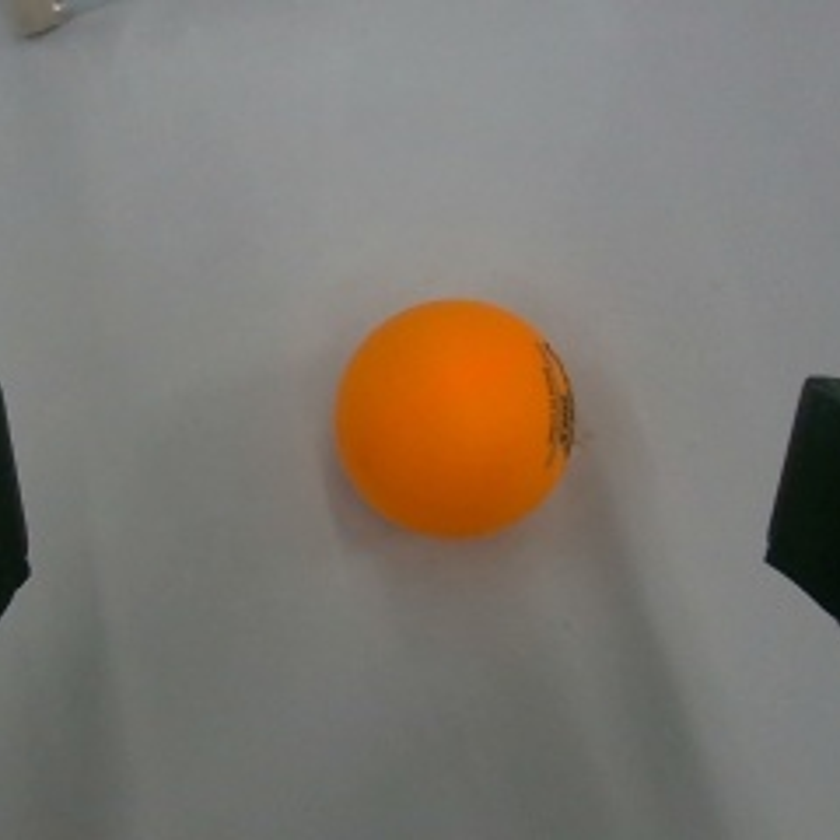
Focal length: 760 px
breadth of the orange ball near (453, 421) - 4 cm
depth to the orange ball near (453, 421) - 12 cm
